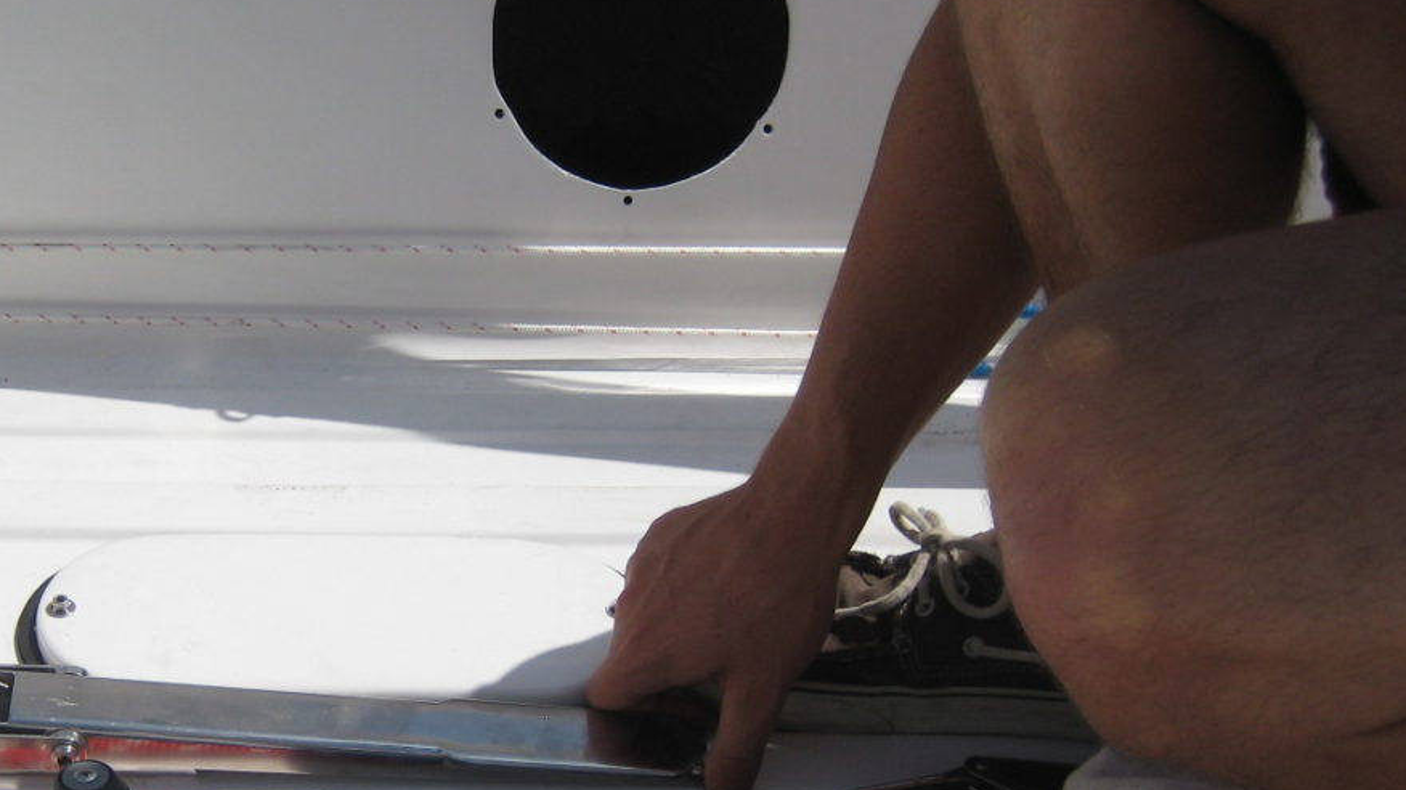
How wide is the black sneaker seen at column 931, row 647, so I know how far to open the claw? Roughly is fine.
11 centimeters
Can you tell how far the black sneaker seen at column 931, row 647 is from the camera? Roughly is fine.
140 centimeters
